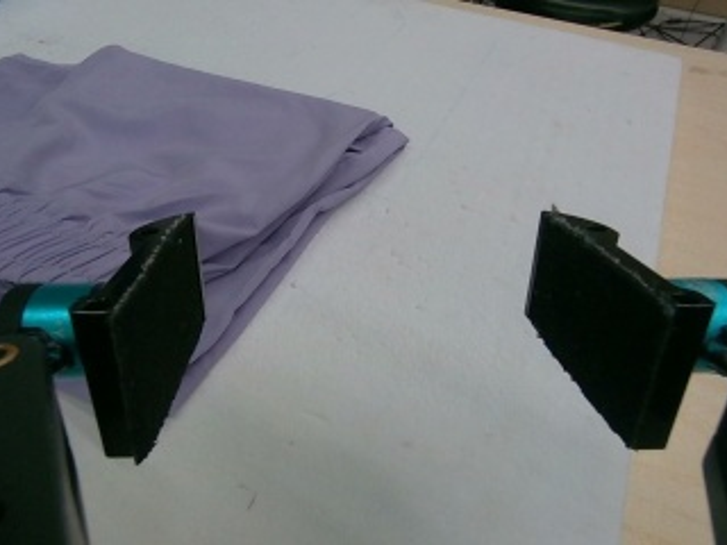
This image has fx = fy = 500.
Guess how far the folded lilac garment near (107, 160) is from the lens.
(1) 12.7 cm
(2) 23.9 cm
2
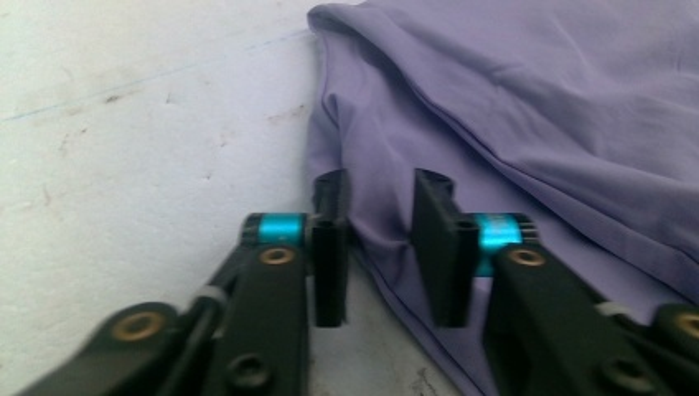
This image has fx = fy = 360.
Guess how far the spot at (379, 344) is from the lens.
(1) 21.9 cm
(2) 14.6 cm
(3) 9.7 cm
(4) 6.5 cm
3
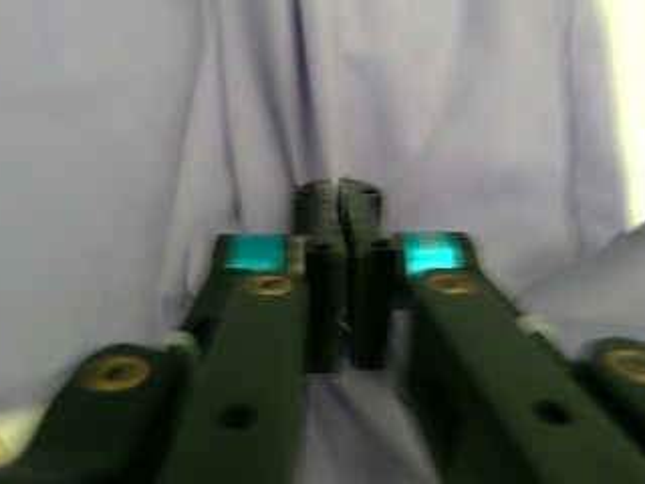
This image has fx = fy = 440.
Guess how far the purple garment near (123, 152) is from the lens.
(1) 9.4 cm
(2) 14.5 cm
2
